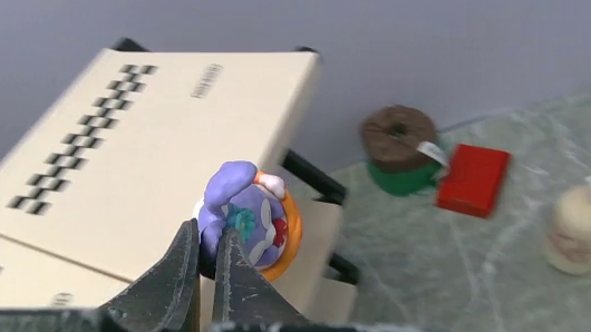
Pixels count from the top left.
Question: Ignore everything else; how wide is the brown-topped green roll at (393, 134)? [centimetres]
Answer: 11 centimetres

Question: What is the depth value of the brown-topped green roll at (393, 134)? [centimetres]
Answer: 72 centimetres

